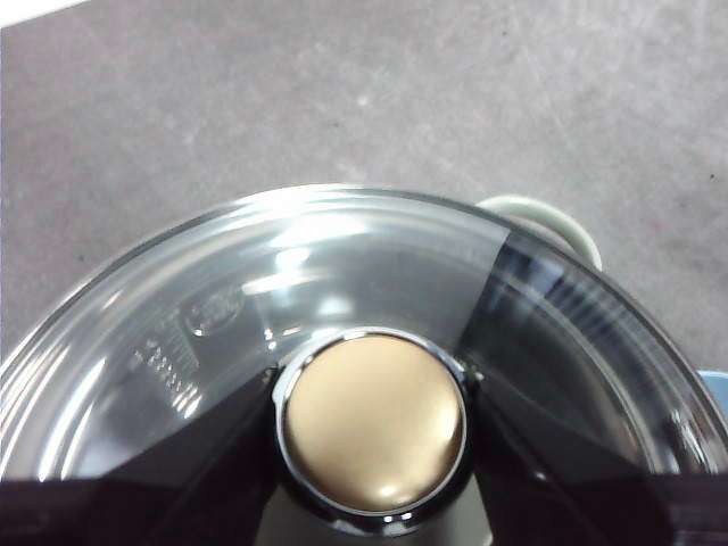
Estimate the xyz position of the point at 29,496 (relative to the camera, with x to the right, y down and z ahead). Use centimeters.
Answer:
(-3.7, 2.4, 5.5)

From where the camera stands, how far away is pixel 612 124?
18.60 inches

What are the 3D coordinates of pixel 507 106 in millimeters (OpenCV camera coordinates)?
(125, -155, 478)

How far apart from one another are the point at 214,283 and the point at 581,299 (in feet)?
0.422

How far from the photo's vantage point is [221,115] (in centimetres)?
44.7

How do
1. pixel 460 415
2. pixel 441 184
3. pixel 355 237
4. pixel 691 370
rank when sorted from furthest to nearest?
pixel 441 184 > pixel 355 237 > pixel 691 370 > pixel 460 415

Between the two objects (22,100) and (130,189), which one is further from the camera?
(22,100)

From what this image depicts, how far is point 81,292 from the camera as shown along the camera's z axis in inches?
6.64

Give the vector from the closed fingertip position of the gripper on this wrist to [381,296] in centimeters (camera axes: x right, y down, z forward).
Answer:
(0.4, -1.8, 6.7)

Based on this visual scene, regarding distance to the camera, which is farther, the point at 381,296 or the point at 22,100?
the point at 22,100

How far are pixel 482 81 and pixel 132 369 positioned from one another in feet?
1.414

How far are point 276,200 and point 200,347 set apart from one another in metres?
0.060

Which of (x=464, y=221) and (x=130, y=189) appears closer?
(x=464, y=221)

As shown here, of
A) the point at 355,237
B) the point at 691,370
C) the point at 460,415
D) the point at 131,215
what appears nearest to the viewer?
the point at 460,415

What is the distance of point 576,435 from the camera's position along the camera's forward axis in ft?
0.301

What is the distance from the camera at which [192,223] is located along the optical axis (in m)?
0.187

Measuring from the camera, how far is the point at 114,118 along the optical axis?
439 mm

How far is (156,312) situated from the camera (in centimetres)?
17.6

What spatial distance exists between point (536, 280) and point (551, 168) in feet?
0.933

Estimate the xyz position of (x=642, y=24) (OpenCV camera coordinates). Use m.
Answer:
(0.293, -0.271, 0.563)

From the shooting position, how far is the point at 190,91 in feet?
1.515

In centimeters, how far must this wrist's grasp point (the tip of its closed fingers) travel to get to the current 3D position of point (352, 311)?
6.9

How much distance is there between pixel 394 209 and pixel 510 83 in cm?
36.0

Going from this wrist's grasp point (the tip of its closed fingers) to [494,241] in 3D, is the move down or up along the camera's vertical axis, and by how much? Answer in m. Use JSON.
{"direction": "up", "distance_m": 0.039}

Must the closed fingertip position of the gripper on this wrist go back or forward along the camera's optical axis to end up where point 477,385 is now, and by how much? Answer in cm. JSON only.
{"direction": "back", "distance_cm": 1.9}

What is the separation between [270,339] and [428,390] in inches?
4.09

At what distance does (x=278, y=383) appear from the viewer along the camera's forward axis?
0.116m
